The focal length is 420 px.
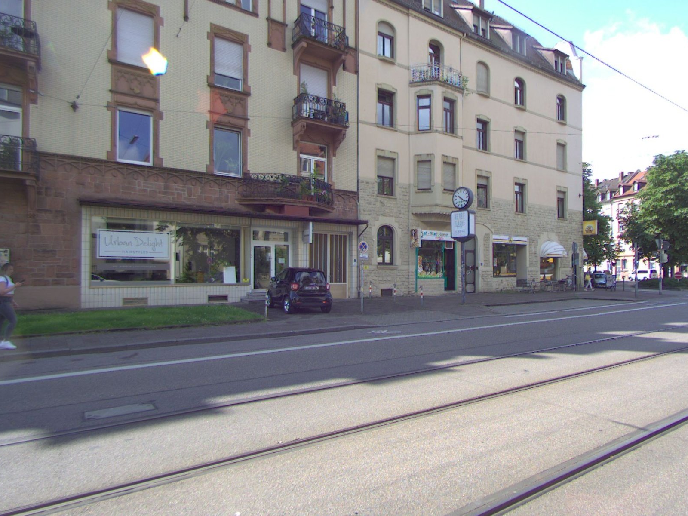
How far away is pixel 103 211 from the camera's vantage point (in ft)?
49.7

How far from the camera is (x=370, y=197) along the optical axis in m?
21.6

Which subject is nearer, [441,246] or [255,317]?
[255,317]

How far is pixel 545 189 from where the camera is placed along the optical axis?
30.0 meters

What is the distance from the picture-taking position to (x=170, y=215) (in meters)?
16.4

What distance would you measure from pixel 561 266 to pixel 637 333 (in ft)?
76.0

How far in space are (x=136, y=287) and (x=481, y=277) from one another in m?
19.2

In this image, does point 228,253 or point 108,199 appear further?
point 228,253

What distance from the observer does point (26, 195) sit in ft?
45.2

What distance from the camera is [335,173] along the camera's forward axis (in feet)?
67.0

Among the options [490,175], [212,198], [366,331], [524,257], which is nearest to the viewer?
[366,331]

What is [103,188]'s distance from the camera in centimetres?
1527

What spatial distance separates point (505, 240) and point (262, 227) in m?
16.4

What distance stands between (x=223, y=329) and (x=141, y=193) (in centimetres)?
795

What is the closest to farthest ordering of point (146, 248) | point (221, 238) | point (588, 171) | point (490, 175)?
point (146, 248)
point (221, 238)
point (490, 175)
point (588, 171)

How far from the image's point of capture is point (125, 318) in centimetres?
1074

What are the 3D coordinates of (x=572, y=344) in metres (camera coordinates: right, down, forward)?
(4.53, 1.65, 8.25)

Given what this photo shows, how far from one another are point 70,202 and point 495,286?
22.7 meters

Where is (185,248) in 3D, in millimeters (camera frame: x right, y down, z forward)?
(-8127, -447, 22041)

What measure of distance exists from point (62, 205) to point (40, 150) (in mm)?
1789

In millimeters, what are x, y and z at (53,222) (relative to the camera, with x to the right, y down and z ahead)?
(-9709, -1122, 14495)

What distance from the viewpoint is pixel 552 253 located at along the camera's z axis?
2883 cm

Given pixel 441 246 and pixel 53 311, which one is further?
pixel 441 246
